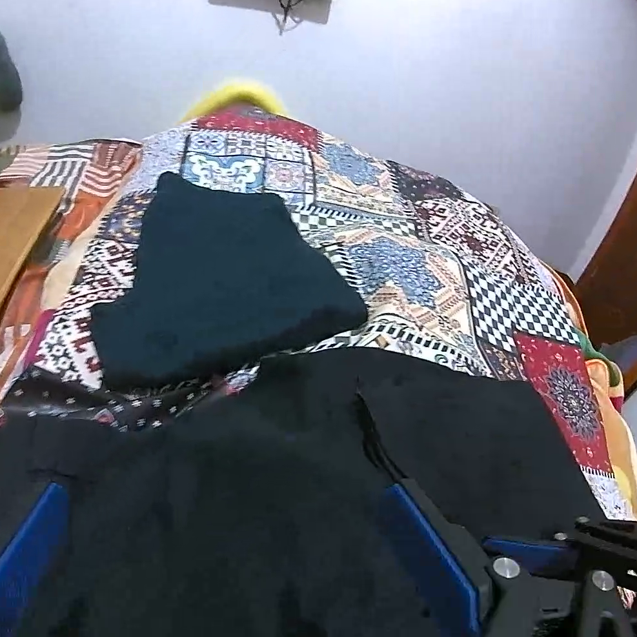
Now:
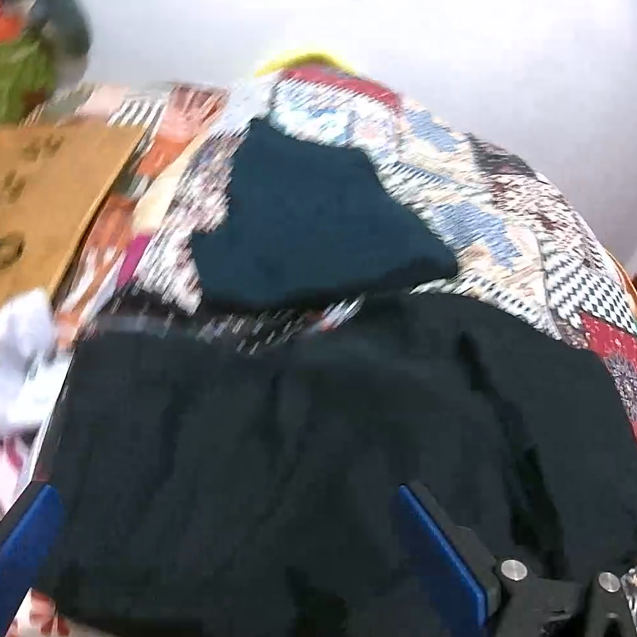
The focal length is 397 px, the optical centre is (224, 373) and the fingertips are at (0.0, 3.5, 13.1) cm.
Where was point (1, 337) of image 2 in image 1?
out of view
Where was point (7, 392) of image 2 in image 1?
out of view
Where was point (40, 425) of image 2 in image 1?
out of view
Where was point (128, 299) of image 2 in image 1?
[31, 383]
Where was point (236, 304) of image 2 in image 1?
[137, 379]
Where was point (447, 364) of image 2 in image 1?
[342, 429]
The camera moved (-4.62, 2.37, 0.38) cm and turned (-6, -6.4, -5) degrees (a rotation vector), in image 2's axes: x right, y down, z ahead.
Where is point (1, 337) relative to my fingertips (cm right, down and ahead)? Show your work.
Same point in image 1: out of view, so can't triangulate
Depth ≈ 30.6 cm
Right of the camera ≈ -19.4 cm
Down from the camera ≈ -3.1 cm
Offset = (right, down, depth) - fingertips = (-19.4, -3.1, 30.6) - (0.0, 3.5, 13.1) = (-19.4, -6.6, 17.5) cm
Is that point where the fingertips would close? no
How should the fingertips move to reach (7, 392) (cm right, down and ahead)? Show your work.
Same point in image 1: out of view, so can't triangulate
Depth ≈ 31.5 cm
Right of the camera ≈ -19.2 cm
Down from the camera ≈ 1.7 cm
Offset = (right, down, depth) - fingertips = (-19.2, 1.7, 31.5) - (0.0, 3.5, 13.1) = (-19.2, -1.8, 18.4) cm
Is that point where the fingertips would close? no
